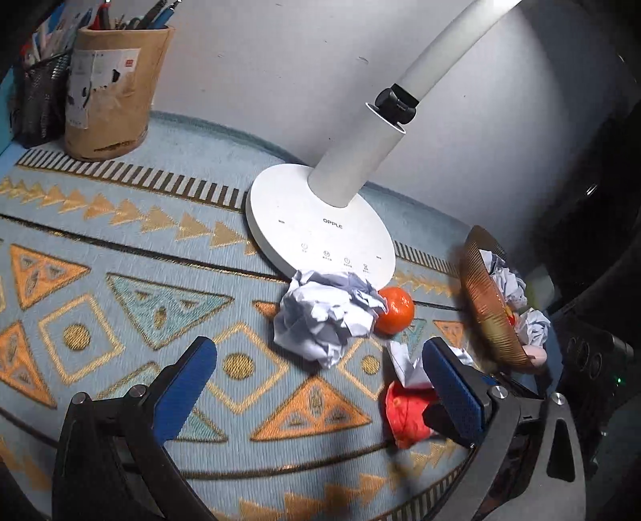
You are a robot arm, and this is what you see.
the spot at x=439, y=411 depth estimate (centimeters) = 11.2
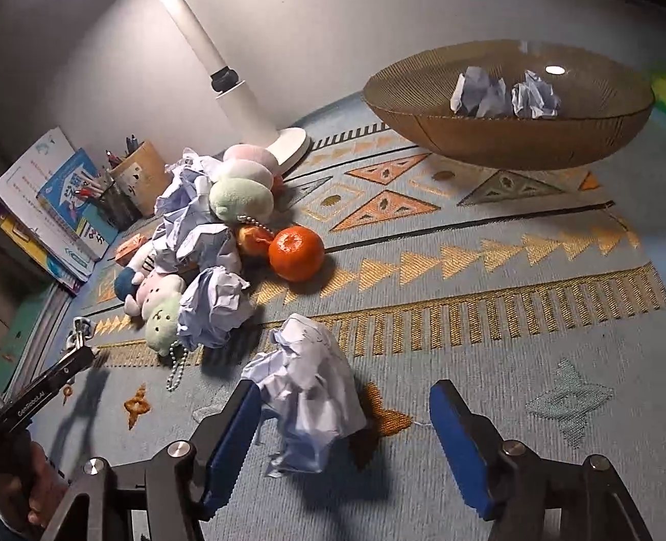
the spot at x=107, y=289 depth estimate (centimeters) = 40.3
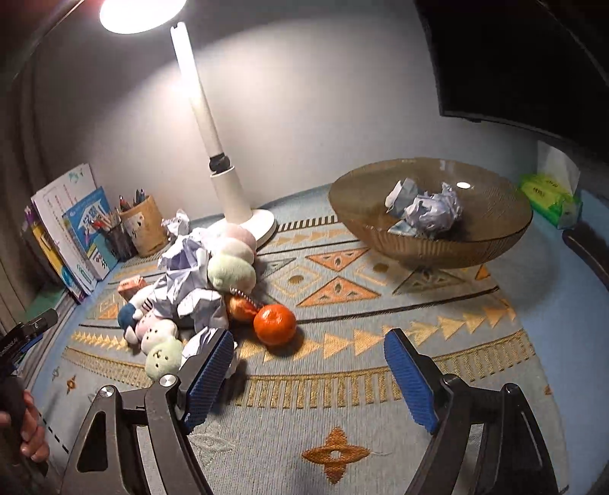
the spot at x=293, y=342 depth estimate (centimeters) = 21.1
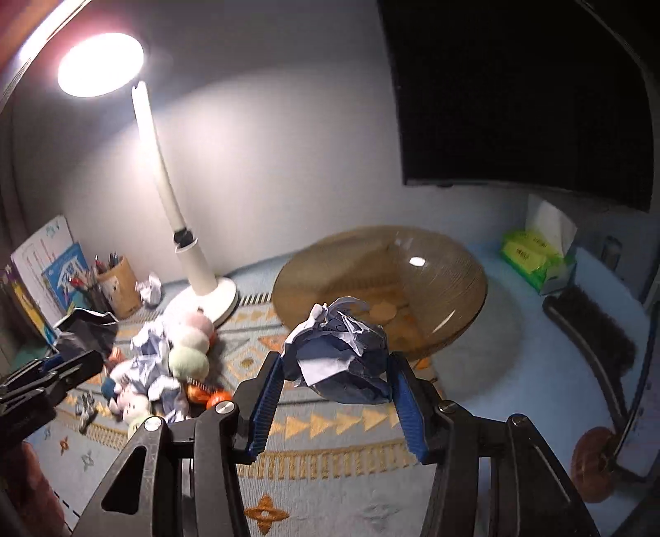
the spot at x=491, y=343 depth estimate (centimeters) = 27.9
